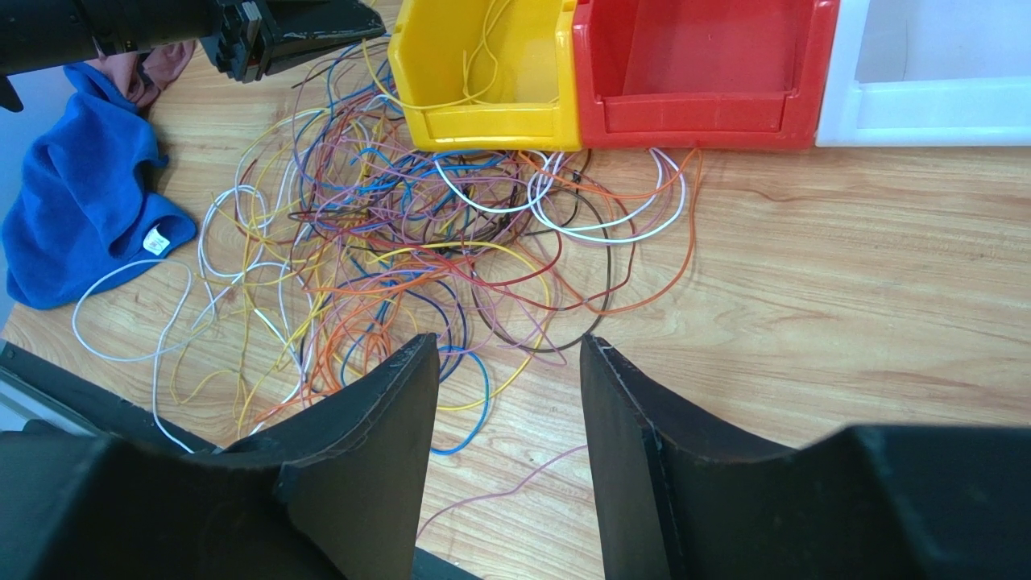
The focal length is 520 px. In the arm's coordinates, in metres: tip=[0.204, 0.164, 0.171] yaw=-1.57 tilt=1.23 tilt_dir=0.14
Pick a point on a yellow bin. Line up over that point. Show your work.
Yellow bin: at (485, 91)
Where the gripper would land: (622, 402)
Offset right in the picture ≈ -0.082 m
Offset up in the picture ≈ 0.229 m
Picture right, in the arm's axes = (cos(yaw), sin(yaw)) = (cos(-1.57), sin(-1.57)) = (0.001, -1.000)
Picture up, in the arm's axes = (-sin(yaw), cos(yaw)) = (1.000, 0.001)
Move = offset right * picture right + offset up * picture up = -0.082 * (0.001, -1.000) + 0.229 * (1.000, 0.001) = (0.229, 0.082) m
Goal = tip + move = (0.204, 0.164) + (0.229, 0.082) = (0.433, 0.246) m
Length of the move = sqrt(0.229^2 + 0.082^2) = 0.243 m
Lined up to begin with (within 0.02 m)? 0.243 >= 0.02, so no
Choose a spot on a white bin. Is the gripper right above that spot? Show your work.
White bin: at (932, 65)
Where the gripper would land: (622, 402)
Offset right in the picture ≈ 0.177 m
Offset up in the picture ≈ 0.163 m
Picture right, in the arm's axes = (cos(yaw), sin(yaw)) = (cos(-1.57), sin(-1.57)) = (0.001, -1.000)
Picture up, in the arm's axes = (-sin(yaw), cos(yaw)) = (1.000, 0.001)
Move = offset right * picture right + offset up * picture up = 0.177 * (0.001, -1.000) + 0.163 * (1.000, 0.001) = (0.163, -0.177) m
Goal = tip + move = (0.204, 0.164) + (0.163, -0.177) = (0.367, -0.013) m
Length of the move = sqrt(0.163^2 + (-0.177)^2) = 0.241 m
Lined up (within 0.02 m)? 0.241 >= 0.02, so no
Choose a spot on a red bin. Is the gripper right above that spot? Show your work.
Red bin: at (699, 69)
Where the gripper would land: (622, 402)
Offset right in the picture ≈ 0.065 m
Offset up in the picture ≈ 0.199 m
Picture right, in the arm's axes = (cos(yaw), sin(yaw)) = (cos(-1.57), sin(-1.57)) = (0.001, -1.000)
Picture up, in the arm's axes = (-sin(yaw), cos(yaw)) = (1.000, 0.001)
Move = offset right * picture right + offset up * picture up = 0.065 * (0.001, -1.000) + 0.199 * (1.000, 0.001) = (0.199, -0.065) m
Goal = tip + move = (0.204, 0.164) + (0.199, -0.065) = (0.403, 0.099) m
Length of the move = sqrt(0.199^2 + (-0.065)^2) = 0.209 m
Lined up (within 0.02 m)? 0.209 >= 0.02, so no
